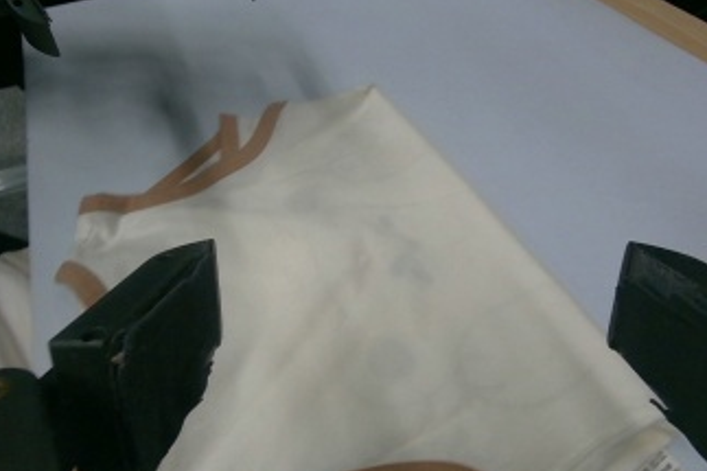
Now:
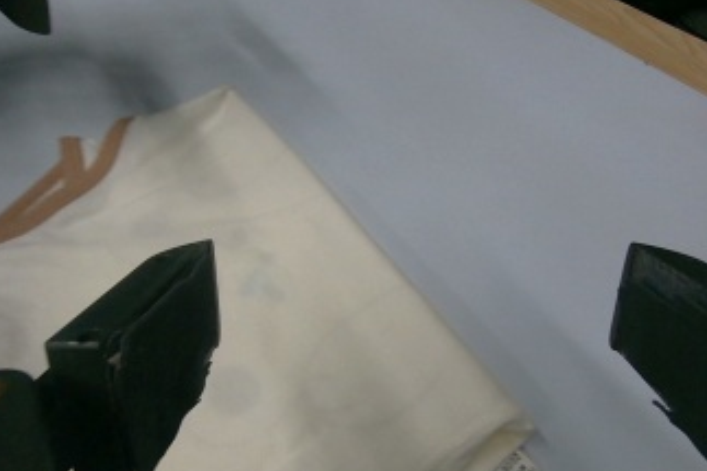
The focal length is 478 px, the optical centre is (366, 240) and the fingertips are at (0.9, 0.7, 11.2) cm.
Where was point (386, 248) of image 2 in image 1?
[528, 247]
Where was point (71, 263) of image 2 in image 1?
[233, 227]
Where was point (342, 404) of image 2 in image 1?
[496, 383]
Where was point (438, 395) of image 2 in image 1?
[588, 387]
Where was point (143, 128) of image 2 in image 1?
[294, 114]
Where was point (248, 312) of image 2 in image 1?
[399, 290]
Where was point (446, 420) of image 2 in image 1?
[596, 411]
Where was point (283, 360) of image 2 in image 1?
[435, 337]
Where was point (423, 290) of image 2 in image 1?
[568, 289]
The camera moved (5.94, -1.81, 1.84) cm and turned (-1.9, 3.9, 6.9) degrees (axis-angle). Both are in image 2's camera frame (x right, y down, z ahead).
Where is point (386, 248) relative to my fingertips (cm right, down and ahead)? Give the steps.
Match in image 1: (528, 247)
Lens distortion: small
With the camera's turn undone = (528, 247) rotated by (1.9, -3.9, -6.9) degrees = (491, 214)
Disparity in x = 491 - 386 = 105 px
Pixels from centre = 491 - 366 = 125 px
Depth = (focal length * move right - pixels from centre * move ahead) / disparity = (478 * 5.94 - 125 * 1.84) / 105 = (2839.32 - 230) / 105 = 2609.32 / 105 = 24.9 cm
Right of the camera = (x - centre x) * depth / focal length = (386 - 366) * 24.9 / 478 = 1.0 cm
Down from the camera = (y - centre y) * depth / focal length = (248 - 240) * 24.9 / 478 = 0.4 cm
Offset = (right, down, depth) - fingertips = (1.0, 0.4, 24.9) - (0.9, 0.7, 11.2) = (0.1, -0.3, 13.7) cm
Is that point where the fingertips would close? no
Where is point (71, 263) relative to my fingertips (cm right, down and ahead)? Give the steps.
Match in image 1: (233, 227)
Lens distortion: small
With the camera's turn undone = (233, 227) rotated by (1.9, -3.9, -6.9) degrees = (196, 229)
Disparity in x = 196 - 71 = 125 px
Pixels from centre = 196 - 366 = -170 px
Depth = (focal length * move right - pixels from centre * move ahead) / disparity = (478 * 5.94 - (-170) * 1.84) / 125 = (2839.32 - (-312.8)) / 125 = 3152.12 / 125 = 25.2 cm
Right of the camera ≈ -15.8 cm
Down from the camera ≈ 1.3 cm
Offset = (right, down, depth) - fingertips = (-15.8, 1.3, 25.2) - (0.9, 0.7, 11.2) = (-16.7, 0.6, 14.0) cm
Is that point where the fingertips would close? no
